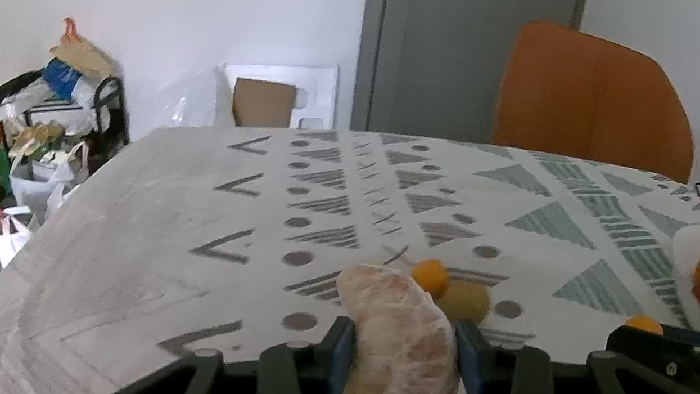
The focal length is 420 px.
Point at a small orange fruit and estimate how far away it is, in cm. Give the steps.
Location: (431, 273)
Edges: (419, 263), (445, 289)
Apparent span = √((445 − 419)² + (289 − 263)²) = 37 px
True span ≈ 2.2 cm
Distance = focal length × true span / apparent span = 420 × 2.2 / 37 = 25.0 cm
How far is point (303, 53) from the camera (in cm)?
147.7
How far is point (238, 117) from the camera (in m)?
1.502
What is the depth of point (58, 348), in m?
0.158
